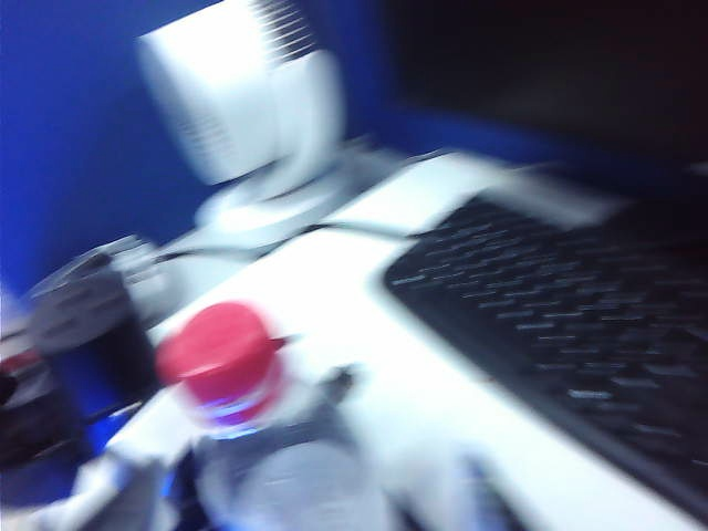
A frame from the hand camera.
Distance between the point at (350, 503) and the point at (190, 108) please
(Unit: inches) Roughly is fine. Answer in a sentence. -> I get 22 in.
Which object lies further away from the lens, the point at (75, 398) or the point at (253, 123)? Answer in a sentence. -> The point at (253, 123) sits farther back.
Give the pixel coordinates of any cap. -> (218, 352)
